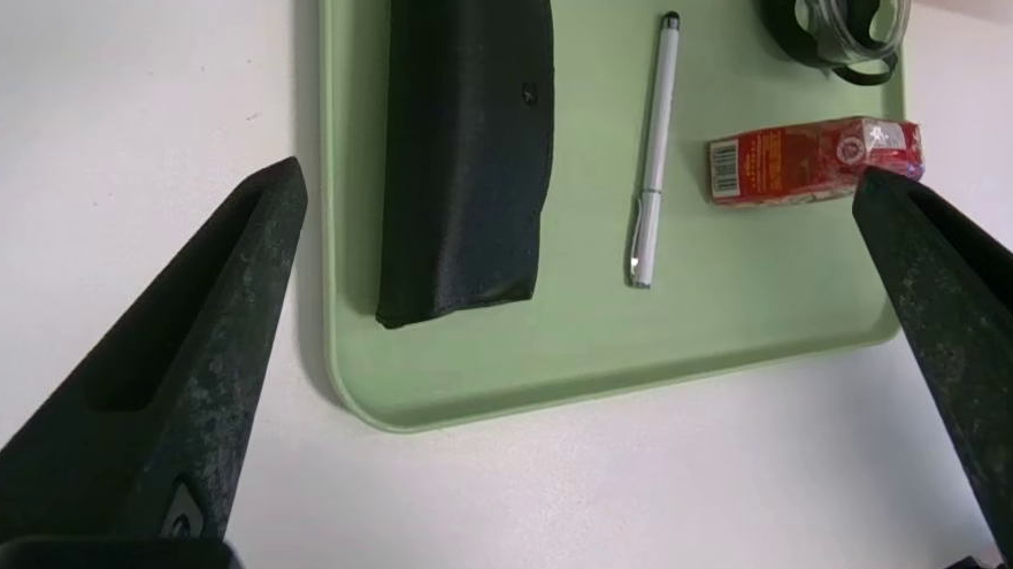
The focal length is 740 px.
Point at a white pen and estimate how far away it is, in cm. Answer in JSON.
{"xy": [651, 194], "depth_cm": 35.6}
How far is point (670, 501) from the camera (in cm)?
36.5
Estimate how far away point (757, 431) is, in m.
0.401
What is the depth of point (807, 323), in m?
0.427
